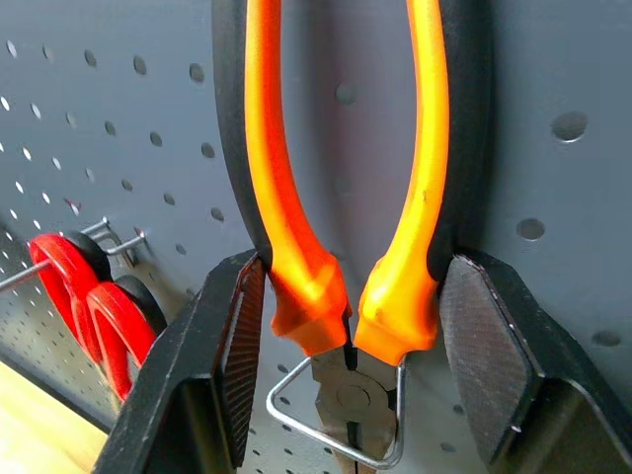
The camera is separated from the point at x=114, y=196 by sixteen centimetres.
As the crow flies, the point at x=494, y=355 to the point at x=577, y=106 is five centimetres.
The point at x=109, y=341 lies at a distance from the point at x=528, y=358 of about fifteen centimetres.
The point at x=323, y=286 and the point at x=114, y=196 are twelve centimetres apart.
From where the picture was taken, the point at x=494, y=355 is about seven centimetres away.
